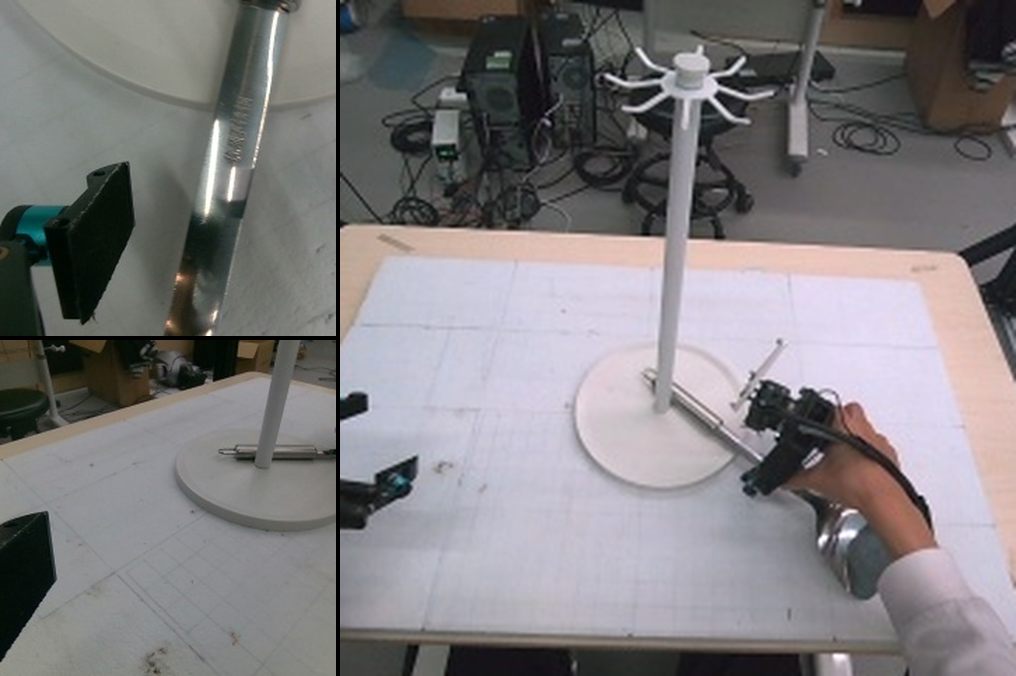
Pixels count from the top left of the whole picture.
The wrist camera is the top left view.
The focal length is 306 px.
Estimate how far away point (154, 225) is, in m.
0.117
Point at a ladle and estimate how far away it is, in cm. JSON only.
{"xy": [231, 161], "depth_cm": 10.1}
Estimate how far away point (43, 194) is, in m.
0.115
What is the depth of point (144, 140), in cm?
11.6
